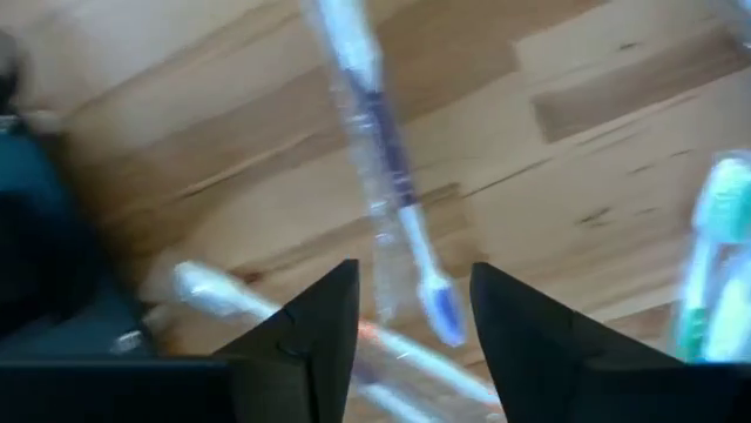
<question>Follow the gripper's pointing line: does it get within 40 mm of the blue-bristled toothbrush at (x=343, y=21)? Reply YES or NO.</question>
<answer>NO.</answer>
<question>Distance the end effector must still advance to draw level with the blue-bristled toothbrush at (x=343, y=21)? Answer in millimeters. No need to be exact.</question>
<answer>I'd say 75 mm.</answer>
